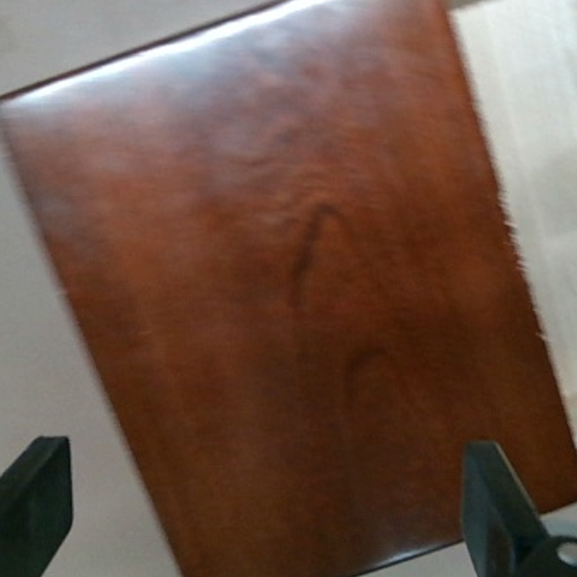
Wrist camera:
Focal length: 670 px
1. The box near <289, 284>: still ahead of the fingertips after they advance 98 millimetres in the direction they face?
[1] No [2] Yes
[2] Yes
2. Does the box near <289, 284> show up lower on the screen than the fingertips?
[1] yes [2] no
[2] no
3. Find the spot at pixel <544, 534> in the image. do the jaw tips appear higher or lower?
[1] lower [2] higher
[2] higher
